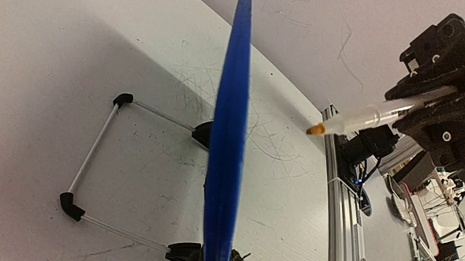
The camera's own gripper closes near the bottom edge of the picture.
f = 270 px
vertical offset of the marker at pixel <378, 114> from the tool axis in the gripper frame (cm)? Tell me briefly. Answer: Move the gripper 4.9 cm up.
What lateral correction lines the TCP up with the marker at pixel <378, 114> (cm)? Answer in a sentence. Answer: Measured left/right from the fingertips, the marker at pixel <378, 114> sits 6.6 cm right.
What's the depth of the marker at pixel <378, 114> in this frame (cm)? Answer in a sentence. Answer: The distance from the camera to the marker at pixel <378, 114> is 9.6 cm.
